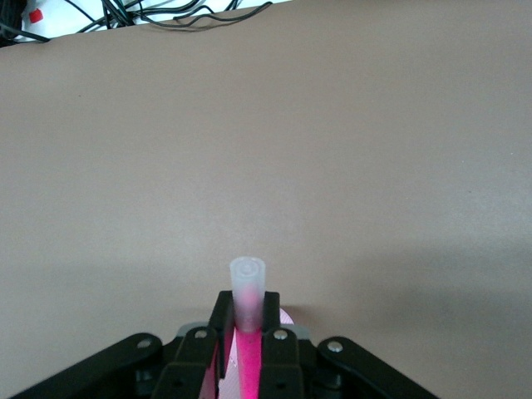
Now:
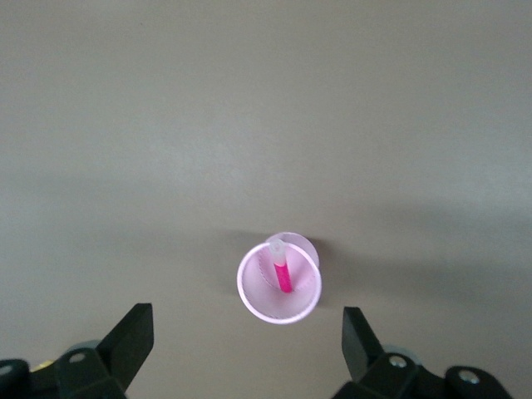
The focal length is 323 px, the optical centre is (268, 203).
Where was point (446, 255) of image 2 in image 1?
[452, 306]
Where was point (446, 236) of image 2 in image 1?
[446, 282]
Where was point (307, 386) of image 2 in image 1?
out of view
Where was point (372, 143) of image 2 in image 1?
[338, 184]
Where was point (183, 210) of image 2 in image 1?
[133, 291]
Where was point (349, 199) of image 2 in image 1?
[323, 253]
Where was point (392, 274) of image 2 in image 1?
[391, 339]
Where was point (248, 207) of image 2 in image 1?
[207, 277]
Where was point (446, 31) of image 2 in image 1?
[394, 59]
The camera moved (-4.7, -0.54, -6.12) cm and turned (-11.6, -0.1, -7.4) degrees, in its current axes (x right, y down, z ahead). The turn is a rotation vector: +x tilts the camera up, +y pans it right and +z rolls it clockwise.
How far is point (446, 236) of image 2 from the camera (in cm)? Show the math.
In image 1: (446, 282)
Lens distortion: small
With the camera's turn undone = (446, 282) rotated by (11.6, 0.1, 7.4) degrees = (433, 237)
Parallax in x = 433 − 446 = -13 px
Pixels from centre = 433 − 268 = 165 px
Depth = (focal length × move right − pixels from centre × move ahead) / parallax = (323 × (-4.7) − 165 × (-6.12)) / (-13) = (-1518.1 − (-1009.8)) / (-13) = -508.3 / (-13) = 39.1 cm
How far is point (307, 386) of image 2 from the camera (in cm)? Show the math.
In image 1: out of view, so can't triangulate
Depth by eye ≈ 43.7 cm
